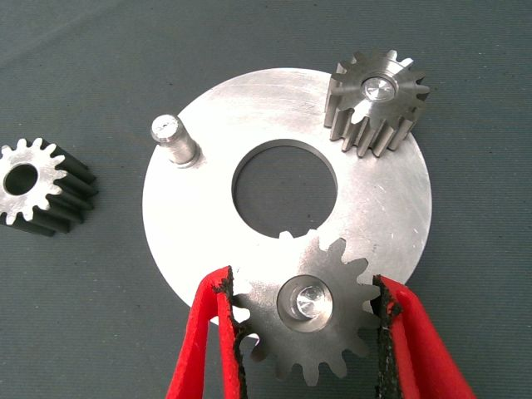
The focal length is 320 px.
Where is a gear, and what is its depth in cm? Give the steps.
Location: (376, 96)
Opposite edges: (347, 150), (397, 55)
Size in pixels = √((397 − 347)² + (150 − 55)²) = 107 px
Physical size ≈ 4.5 cm
Distance from the camera = focal length × physical size / size in pixels = 320 × 4.5 / 107 = 13.5 cm
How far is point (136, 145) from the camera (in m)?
0.168
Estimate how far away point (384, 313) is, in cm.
8.1
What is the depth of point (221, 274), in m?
0.085
